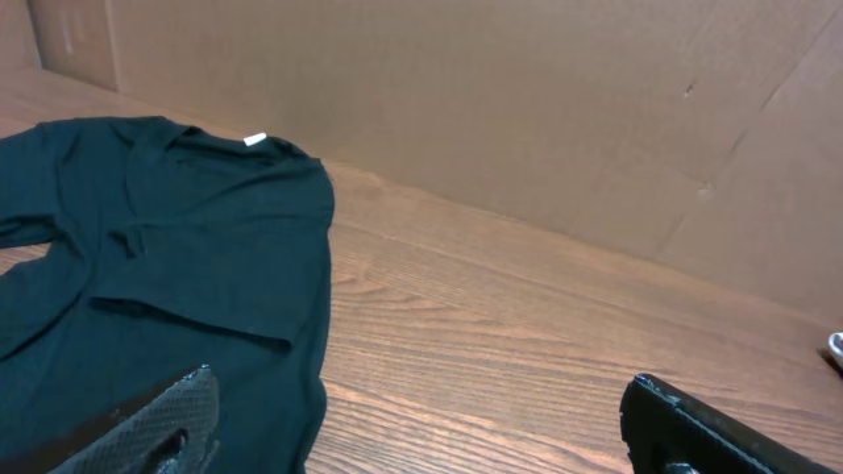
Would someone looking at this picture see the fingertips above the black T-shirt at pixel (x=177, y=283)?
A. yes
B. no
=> B. no
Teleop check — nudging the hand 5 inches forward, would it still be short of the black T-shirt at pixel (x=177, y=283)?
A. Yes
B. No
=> A. Yes
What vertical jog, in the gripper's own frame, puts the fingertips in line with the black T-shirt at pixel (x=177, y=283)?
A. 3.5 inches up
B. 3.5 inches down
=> B. 3.5 inches down
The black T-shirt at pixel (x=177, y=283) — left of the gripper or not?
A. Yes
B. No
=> A. Yes
